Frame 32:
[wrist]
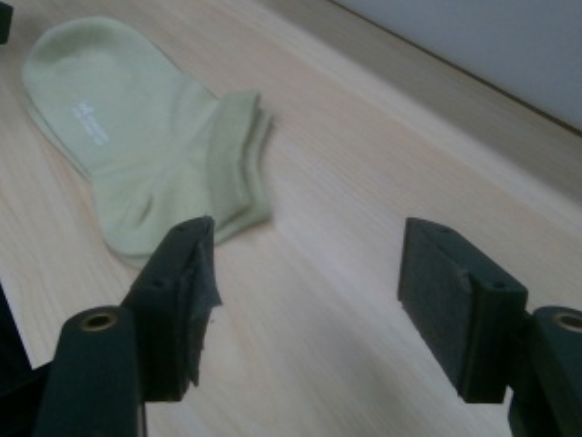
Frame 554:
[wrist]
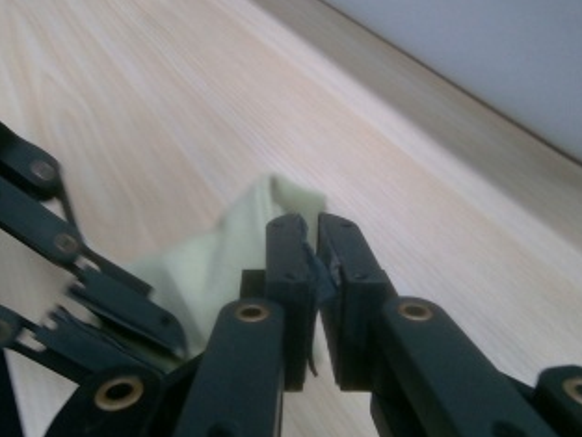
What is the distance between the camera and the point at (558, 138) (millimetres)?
166 mm

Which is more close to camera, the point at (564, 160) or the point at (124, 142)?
the point at (564, 160)

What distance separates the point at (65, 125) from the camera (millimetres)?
234 mm

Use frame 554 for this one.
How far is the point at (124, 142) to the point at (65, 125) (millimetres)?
46 mm

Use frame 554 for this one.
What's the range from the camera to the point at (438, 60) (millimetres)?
197 mm

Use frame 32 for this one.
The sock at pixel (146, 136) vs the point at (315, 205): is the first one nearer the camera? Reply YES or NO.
NO

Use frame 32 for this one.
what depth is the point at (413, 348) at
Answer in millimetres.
142 mm

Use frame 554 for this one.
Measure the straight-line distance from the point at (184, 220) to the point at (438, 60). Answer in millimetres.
142 mm

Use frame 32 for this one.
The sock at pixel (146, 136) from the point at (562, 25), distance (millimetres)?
190 mm

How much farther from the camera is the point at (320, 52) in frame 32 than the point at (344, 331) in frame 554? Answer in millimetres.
162 mm

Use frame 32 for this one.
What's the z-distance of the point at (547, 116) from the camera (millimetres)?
189 mm

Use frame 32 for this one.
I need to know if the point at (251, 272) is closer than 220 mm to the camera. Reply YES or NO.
YES

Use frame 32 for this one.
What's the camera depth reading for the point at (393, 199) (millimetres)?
175 mm

